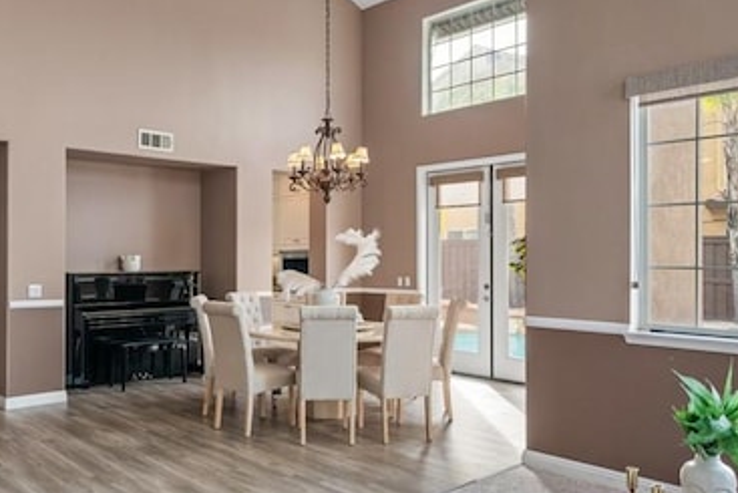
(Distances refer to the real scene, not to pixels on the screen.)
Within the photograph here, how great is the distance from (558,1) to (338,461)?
10.5ft

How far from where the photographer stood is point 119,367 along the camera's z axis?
20.6ft

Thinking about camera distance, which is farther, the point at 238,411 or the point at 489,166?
the point at 489,166

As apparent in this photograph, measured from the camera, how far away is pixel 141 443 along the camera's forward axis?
4.36 metres

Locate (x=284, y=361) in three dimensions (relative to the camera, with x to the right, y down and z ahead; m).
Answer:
(-0.78, 1.03, 5.69)

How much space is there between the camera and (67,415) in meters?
5.08

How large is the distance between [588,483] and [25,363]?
14.9 feet

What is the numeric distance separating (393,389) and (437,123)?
3762 mm

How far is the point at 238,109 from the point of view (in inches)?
272

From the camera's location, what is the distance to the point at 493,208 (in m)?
7.08

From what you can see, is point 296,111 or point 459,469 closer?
point 459,469

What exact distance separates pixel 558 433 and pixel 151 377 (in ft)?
14.1

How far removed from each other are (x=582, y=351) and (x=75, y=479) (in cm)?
312

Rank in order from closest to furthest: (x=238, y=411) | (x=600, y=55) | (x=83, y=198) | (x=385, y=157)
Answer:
(x=600, y=55) < (x=238, y=411) < (x=83, y=198) < (x=385, y=157)

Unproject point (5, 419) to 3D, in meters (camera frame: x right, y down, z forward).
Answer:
(-2.97, 1.41, 4.86)

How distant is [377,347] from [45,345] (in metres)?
3.00

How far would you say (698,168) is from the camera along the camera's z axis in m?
3.73

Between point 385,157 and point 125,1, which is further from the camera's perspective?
point 385,157

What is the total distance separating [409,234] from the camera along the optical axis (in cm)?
764

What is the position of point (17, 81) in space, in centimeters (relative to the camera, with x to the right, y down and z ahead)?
(-309, -145, 525)

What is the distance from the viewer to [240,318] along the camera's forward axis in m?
4.56

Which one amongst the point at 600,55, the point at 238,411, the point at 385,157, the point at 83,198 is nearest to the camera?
the point at 600,55

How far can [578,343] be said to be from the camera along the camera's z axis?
4021 millimetres
